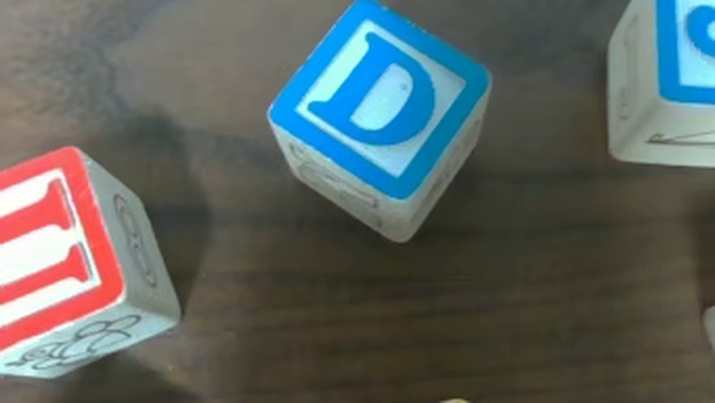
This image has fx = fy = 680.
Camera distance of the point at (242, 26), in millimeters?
About 163 millimeters.

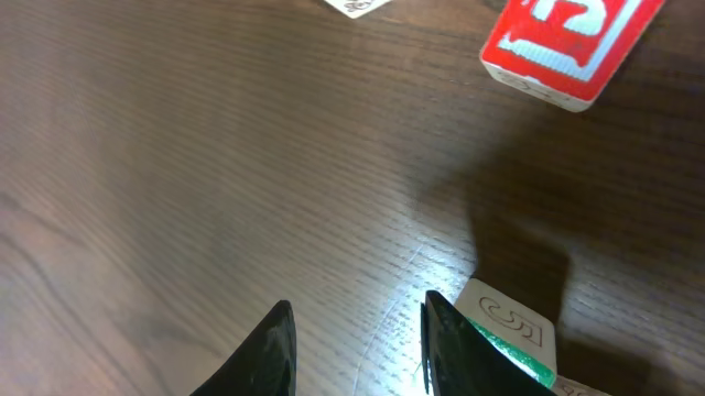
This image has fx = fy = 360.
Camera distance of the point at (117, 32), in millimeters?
About 215 millimeters.

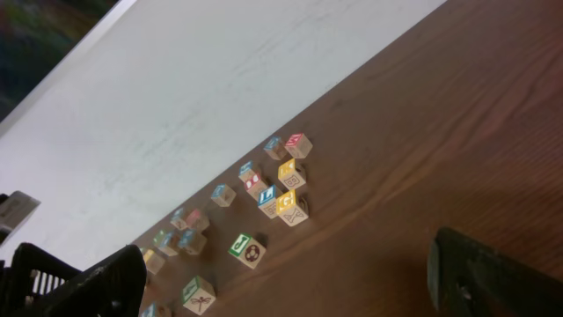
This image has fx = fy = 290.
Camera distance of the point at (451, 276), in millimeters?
About 85 millimeters.

